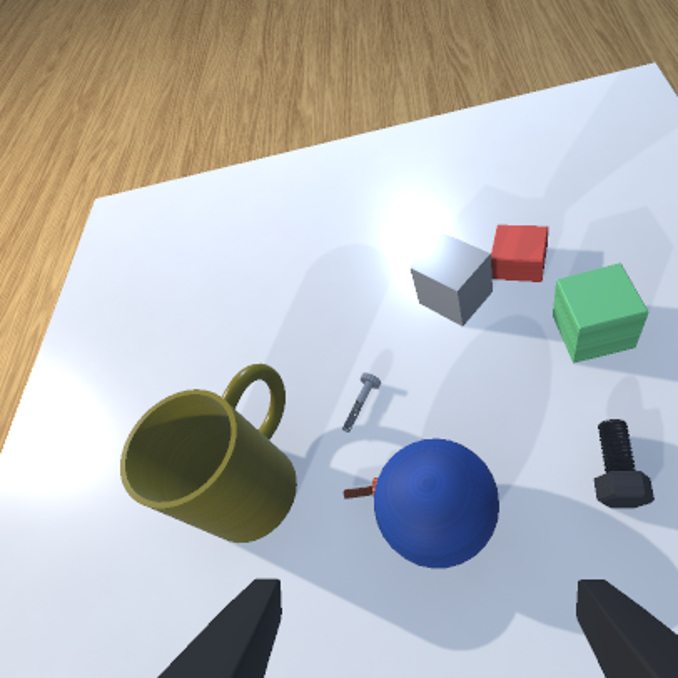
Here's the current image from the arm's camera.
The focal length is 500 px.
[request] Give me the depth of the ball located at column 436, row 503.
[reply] 8.9 in
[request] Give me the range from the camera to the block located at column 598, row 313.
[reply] 11.1 in
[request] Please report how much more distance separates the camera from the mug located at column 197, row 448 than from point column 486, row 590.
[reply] 2.7 in
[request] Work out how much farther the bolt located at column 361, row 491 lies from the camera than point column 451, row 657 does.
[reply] 2.2 in
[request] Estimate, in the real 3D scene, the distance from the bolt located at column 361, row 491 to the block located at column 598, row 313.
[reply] 7.0 in
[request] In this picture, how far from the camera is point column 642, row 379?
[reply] 11.4 in
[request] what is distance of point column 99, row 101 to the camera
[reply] 93.9 in
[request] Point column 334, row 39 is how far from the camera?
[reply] 82.9 in
